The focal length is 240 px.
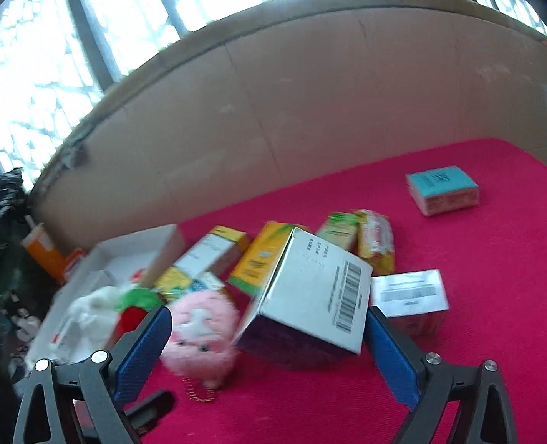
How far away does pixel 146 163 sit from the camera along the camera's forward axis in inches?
14.55

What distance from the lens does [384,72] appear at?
27.2 cm

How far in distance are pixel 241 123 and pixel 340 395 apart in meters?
0.350

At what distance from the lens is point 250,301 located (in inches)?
8.26

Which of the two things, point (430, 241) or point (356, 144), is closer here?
point (430, 241)

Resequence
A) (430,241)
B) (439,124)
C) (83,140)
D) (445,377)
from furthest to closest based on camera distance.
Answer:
(83,140) → (439,124) → (430,241) → (445,377)

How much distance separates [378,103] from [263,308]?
34.4cm

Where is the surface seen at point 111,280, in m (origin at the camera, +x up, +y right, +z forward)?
(-0.096, -0.279, 0.329)

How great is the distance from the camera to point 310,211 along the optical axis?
301 millimetres

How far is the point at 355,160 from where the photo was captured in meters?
0.355

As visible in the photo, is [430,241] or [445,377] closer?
[445,377]

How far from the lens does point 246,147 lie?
353 millimetres

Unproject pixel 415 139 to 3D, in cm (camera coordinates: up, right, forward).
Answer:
(13.9, 23.4, 32.4)

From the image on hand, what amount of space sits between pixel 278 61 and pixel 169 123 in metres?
0.193

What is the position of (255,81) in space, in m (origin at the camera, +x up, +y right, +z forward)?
(0.203, -0.024, 0.298)

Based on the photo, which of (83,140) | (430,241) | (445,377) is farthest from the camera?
(83,140)

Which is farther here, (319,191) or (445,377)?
(319,191)

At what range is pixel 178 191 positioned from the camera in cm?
40.0

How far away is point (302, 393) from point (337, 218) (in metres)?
0.182

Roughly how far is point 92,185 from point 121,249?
0.526ft

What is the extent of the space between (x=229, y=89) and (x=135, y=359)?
0.342 metres

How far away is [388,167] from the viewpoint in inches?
12.69

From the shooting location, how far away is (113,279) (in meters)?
0.342
